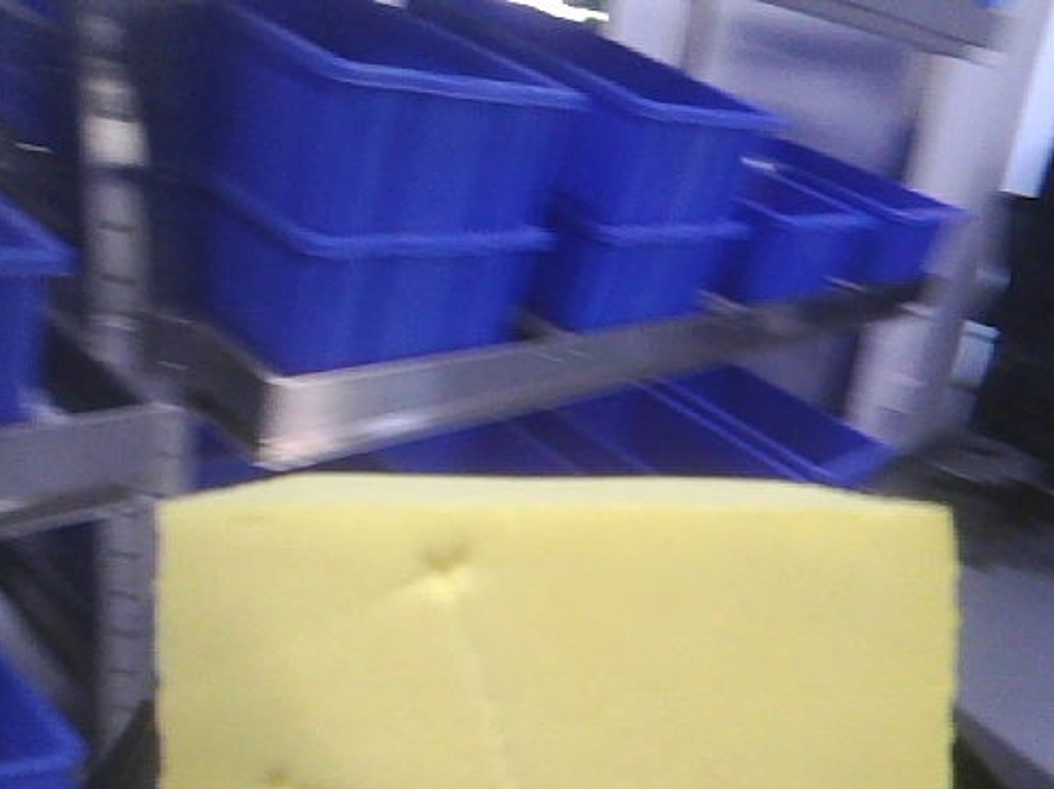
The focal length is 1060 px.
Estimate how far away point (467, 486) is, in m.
0.088
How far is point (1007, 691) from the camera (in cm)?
237.7
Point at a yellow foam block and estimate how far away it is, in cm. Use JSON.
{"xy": [543, 753], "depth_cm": 8.1}
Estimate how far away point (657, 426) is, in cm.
208.6
